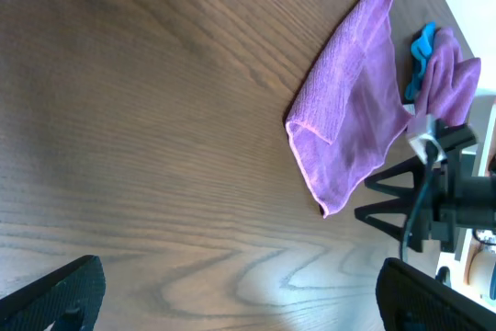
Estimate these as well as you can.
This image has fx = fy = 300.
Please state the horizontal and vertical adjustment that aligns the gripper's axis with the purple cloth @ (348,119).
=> Right: 6.4 inches, down: 2.3 inches.
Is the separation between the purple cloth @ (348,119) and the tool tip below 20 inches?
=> Yes.
